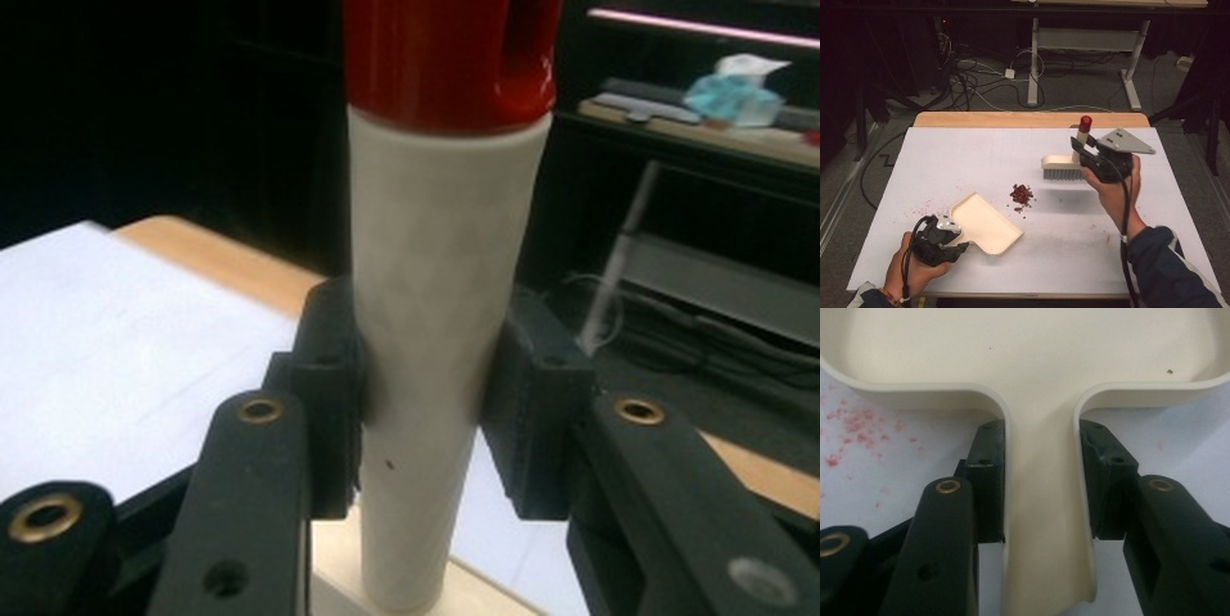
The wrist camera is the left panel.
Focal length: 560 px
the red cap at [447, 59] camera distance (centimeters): 5.5
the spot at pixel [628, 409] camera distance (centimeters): 7.4
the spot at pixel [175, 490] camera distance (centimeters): 6.9
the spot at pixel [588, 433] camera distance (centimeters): 7.3
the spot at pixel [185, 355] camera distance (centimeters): 40.4
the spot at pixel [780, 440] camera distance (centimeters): 149.6
